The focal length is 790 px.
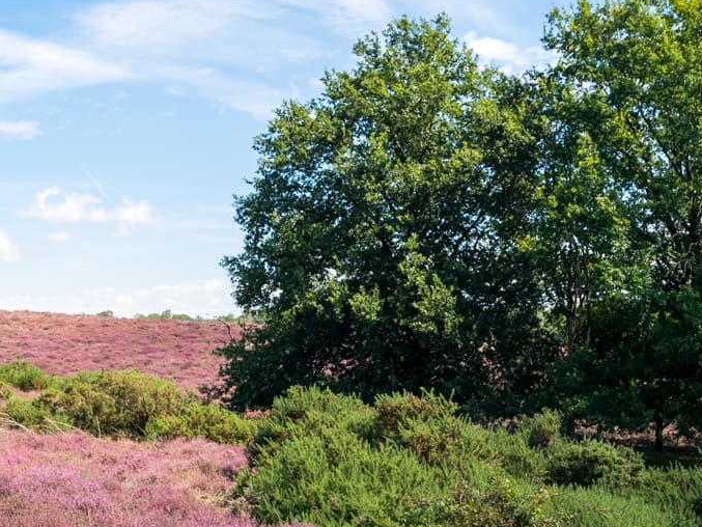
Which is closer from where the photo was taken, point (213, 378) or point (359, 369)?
point (359, 369)

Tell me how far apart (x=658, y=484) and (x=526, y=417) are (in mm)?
4069

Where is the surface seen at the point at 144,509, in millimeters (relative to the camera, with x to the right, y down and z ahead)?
(-2272, 2728, 8551)

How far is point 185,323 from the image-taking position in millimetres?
58306

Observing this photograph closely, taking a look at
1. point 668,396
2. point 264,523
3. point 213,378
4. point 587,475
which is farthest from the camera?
point 213,378

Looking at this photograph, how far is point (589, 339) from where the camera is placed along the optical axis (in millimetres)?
20036

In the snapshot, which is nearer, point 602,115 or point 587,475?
point 587,475

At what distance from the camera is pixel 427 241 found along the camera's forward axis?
2100 centimetres

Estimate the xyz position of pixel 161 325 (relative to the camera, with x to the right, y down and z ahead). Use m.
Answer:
(-13.21, 4.44, 55.41)

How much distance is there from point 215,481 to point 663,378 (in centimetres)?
1171

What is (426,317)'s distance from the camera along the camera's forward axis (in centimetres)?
1847

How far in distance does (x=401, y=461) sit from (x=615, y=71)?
42.5 feet

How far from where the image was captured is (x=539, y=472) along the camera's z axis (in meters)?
10.4

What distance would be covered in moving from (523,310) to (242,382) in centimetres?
771

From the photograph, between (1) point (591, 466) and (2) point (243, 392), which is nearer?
(1) point (591, 466)

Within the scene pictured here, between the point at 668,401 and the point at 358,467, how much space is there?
10.7 m

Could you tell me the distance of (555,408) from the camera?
1854cm

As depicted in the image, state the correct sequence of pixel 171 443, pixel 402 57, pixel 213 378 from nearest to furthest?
1. pixel 171 443
2. pixel 402 57
3. pixel 213 378

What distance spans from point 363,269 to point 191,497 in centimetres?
1131

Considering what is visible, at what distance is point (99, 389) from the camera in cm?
1757

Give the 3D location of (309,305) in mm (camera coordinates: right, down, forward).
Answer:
(-1006, 1079, 19495)

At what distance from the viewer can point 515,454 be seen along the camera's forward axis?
423 inches

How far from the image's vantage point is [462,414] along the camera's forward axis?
17993 millimetres
